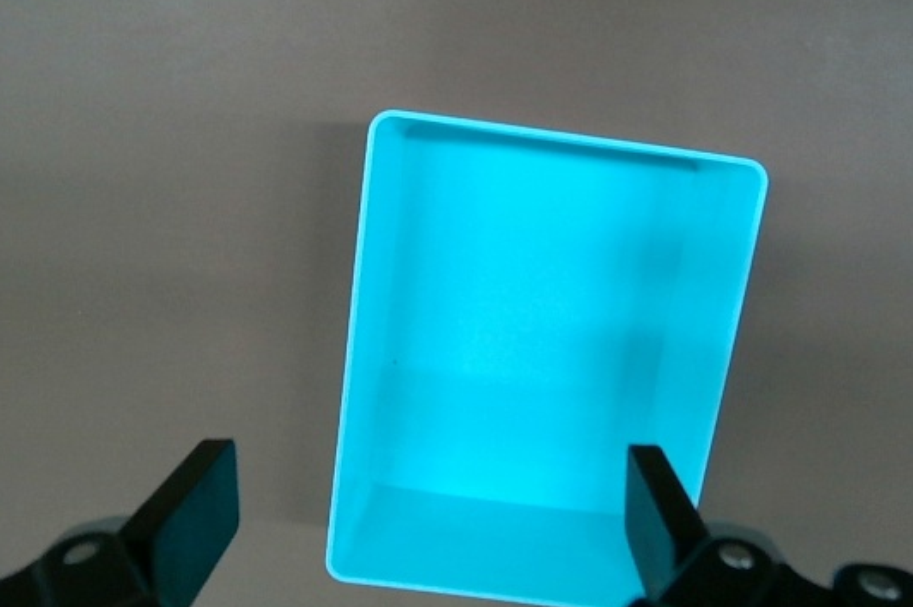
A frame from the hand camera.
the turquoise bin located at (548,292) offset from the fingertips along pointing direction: 0.331 m
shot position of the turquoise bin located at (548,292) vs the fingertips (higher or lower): Higher
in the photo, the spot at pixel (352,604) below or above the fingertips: Below
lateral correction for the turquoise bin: Right 0.064 m
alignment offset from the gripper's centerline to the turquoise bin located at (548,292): Right 0.064 m and down 0.035 m
